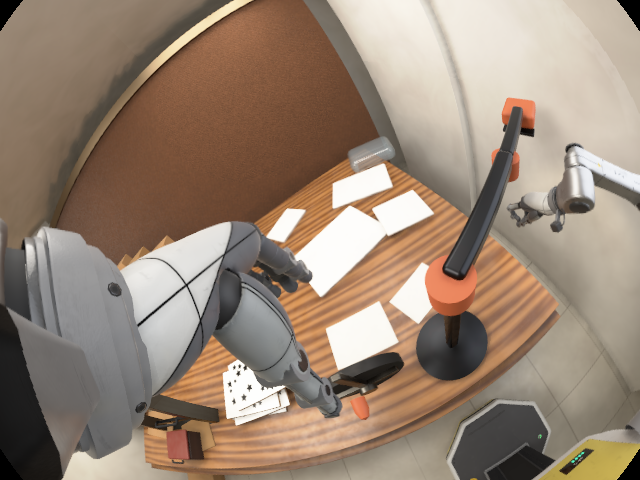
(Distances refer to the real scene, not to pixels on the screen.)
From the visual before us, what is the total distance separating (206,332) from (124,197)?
2216mm

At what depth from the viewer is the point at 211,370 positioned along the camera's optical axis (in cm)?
110.5

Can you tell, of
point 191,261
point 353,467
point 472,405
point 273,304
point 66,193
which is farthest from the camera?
point 66,193

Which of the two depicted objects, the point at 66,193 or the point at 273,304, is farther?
the point at 66,193

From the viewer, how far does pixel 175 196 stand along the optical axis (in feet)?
5.428

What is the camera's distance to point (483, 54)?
24.98 inches

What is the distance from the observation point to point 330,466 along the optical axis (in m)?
1.015

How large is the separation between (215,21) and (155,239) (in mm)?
1913

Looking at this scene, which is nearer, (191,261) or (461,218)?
(191,261)

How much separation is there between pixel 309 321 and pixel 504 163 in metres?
0.962

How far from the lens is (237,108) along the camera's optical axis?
1428 mm

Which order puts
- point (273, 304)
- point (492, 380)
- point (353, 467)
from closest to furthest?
1. point (273, 304)
2. point (492, 380)
3. point (353, 467)

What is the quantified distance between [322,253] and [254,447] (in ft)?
3.439

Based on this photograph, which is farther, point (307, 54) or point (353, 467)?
point (307, 54)

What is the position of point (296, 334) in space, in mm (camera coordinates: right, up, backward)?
(-110, -441, -1009)

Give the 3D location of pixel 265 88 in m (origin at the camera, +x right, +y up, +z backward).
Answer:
(-0.399, 1.108, -1.400)

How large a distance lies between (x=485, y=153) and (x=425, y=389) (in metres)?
1.375

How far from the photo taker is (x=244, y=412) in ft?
2.628

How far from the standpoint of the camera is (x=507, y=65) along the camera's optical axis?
0.561 metres

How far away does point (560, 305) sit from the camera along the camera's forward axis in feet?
2.879

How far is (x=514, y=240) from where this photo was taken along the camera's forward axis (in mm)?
1290

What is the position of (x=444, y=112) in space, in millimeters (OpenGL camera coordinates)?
(800, 819, -1171)

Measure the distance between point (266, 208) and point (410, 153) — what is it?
148.5cm
